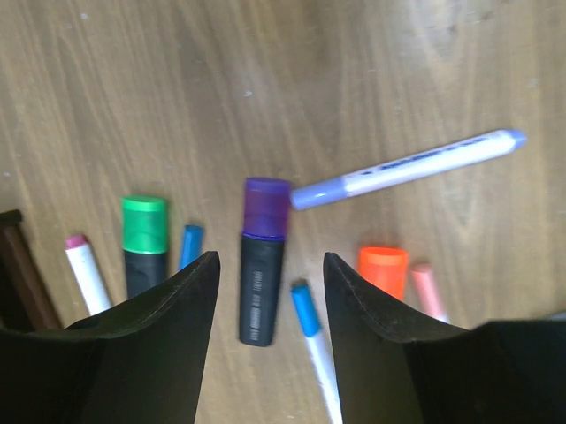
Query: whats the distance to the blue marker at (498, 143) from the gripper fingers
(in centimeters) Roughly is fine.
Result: 13 centimeters
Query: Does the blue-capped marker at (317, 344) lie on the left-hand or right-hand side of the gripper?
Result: Right
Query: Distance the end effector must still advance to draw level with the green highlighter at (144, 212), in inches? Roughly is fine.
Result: 2 inches
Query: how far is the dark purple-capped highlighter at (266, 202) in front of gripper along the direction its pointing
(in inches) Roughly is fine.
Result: 2 inches
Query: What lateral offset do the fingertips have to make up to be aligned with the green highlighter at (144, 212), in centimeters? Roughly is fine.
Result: Left: 8 centimeters
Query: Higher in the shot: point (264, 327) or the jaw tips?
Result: The jaw tips
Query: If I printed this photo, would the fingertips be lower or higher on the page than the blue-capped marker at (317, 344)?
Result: Higher
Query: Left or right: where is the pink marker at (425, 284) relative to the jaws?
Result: Right
